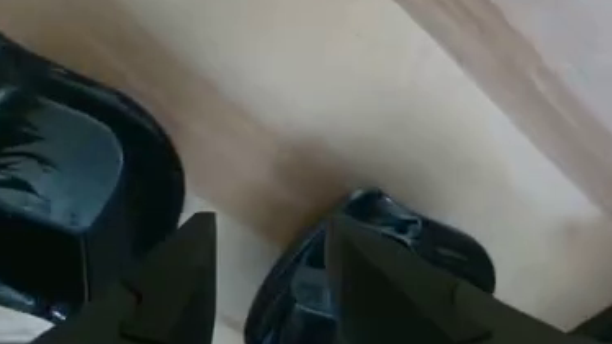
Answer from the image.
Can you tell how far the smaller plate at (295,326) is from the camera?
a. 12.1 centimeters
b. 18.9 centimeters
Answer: b.
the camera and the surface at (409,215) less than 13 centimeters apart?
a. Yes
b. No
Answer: b.
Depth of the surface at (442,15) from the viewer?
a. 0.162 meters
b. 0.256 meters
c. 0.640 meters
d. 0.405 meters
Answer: a.
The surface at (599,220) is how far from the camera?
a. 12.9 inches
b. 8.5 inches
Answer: b.
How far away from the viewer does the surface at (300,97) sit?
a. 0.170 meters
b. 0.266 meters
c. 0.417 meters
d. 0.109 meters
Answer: a.
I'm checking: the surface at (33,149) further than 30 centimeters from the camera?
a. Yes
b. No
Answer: b.
